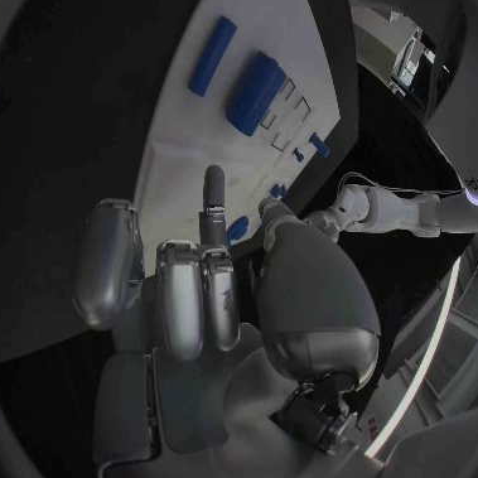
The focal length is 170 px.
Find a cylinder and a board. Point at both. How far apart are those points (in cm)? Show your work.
Cylinder: pixel (256, 93), depth ~ 13.2 cm
Board: pixel (182, 140), depth ~ 15.2 cm
Difference across the image ~ 7.5 cm
Depth difference = 15.2 - 13.2 = 2.0 cm
Total distance = sqrt(difference across the image**2 + depth difference**2) = sqrt(7.5**2 + 2.0**2) = 7.8 cm
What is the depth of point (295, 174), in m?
0.396
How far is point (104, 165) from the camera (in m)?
0.116
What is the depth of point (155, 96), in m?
0.107
